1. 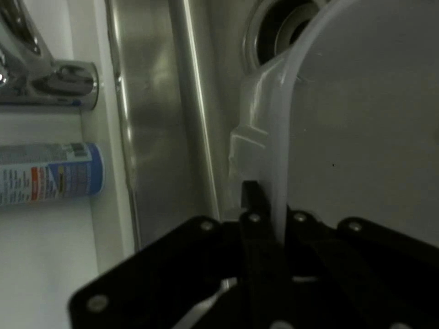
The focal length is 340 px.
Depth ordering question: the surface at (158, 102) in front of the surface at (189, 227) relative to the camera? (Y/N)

N.

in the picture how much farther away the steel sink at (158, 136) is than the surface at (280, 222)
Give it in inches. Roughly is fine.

Approximately 12 inches.

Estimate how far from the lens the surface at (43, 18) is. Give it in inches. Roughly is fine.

Approximately 17 inches.

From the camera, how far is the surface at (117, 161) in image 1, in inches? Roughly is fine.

Approximately 16 inches.

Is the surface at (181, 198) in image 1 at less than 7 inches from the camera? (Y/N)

N.

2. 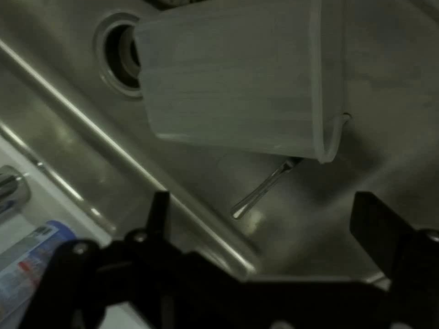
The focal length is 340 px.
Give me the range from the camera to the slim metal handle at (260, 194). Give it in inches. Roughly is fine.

Approximately 18 inches.

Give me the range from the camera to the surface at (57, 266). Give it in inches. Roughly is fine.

Approximately 4 inches.

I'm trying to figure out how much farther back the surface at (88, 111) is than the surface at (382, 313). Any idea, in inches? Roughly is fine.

Approximately 18 inches.

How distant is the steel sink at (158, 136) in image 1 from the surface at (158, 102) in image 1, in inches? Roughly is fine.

Approximately 2 inches.

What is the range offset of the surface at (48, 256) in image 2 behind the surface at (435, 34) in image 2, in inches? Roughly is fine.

Approximately 4 inches.

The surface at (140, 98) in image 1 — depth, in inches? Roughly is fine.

Approximately 17 inches.

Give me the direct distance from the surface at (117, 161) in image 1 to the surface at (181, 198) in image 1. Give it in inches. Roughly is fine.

Approximately 4 inches.

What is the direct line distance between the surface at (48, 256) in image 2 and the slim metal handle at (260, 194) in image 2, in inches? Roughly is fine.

Approximately 11 inches.

